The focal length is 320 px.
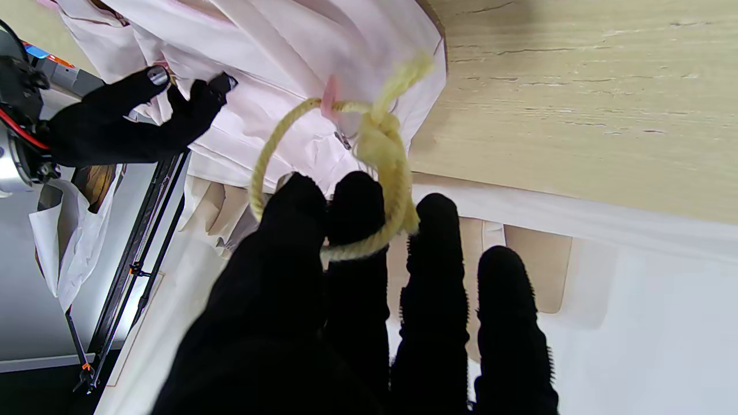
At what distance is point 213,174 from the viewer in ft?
3.30

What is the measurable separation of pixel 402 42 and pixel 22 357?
3.26m

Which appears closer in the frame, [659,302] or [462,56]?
[462,56]

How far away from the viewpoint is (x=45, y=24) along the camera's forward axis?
1.745ft

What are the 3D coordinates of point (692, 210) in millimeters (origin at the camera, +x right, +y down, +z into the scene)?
(390, -4, 360)

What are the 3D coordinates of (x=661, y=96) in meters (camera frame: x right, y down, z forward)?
(0.213, -0.081, 0.216)

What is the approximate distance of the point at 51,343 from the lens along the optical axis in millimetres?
2244

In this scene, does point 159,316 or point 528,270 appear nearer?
point 528,270

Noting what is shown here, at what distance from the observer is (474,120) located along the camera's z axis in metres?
0.34

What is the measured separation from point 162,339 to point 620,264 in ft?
3.38

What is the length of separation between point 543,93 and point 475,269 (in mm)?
300

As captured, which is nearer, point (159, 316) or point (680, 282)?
point (680, 282)

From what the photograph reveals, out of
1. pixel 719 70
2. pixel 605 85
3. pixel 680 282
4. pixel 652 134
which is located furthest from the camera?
pixel 680 282

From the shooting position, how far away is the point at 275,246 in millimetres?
71

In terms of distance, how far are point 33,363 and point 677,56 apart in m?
3.35

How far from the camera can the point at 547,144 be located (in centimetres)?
33.5

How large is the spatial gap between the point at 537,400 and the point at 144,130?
1.154ft

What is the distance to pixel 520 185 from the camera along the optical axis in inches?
18.92

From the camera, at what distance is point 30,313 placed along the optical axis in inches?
84.46

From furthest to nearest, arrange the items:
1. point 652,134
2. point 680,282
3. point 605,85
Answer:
1. point 680,282
2. point 652,134
3. point 605,85

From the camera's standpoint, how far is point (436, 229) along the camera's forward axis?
11.7 cm

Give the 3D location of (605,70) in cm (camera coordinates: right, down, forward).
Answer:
(17.0, -9.7, 21.2)

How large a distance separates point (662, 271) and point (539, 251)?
0.13 metres
